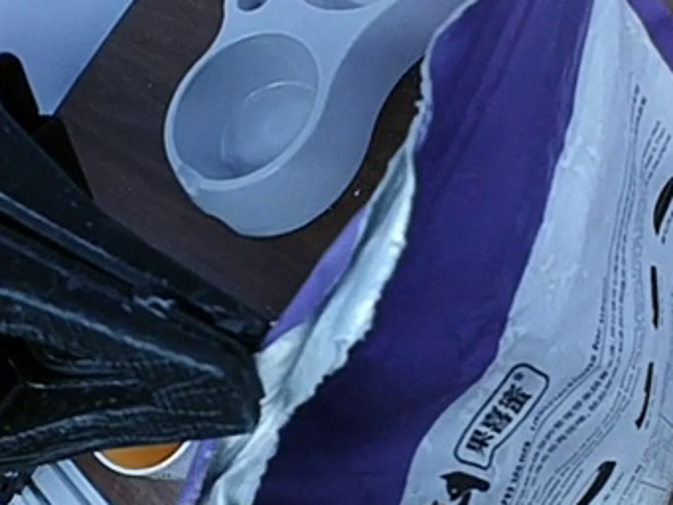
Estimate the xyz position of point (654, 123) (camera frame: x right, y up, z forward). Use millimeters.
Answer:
(83, 32, 159)

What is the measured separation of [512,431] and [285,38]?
403 millimetres

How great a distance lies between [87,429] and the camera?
10.8 cm

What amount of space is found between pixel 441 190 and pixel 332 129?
0.35m

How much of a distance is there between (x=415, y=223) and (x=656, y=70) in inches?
3.91

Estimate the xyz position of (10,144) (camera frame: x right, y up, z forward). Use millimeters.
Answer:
(-58, 18, 108)

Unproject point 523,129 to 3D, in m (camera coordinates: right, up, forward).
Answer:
(0.032, 0.021, 0.111)

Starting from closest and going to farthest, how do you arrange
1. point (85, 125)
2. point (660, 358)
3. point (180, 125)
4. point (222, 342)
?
point (222, 342), point (660, 358), point (180, 125), point (85, 125)

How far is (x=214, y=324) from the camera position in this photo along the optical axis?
9.4 centimetres

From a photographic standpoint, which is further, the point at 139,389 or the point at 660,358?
the point at 660,358

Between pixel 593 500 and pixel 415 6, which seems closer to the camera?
pixel 593 500

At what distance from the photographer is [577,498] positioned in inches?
6.27

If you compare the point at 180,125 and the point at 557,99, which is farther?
the point at 180,125

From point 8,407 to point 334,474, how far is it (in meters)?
0.06

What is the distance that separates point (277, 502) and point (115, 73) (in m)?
0.60

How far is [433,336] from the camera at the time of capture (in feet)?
0.35

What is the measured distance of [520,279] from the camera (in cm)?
11.7

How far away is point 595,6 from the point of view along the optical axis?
4.94 inches

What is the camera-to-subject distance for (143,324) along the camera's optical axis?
9.0cm

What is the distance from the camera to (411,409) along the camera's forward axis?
10.8 centimetres

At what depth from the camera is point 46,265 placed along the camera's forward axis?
9.3 centimetres

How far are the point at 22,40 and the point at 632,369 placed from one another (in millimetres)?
675

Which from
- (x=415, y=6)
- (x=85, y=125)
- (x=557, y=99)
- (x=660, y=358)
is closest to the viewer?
(x=557, y=99)
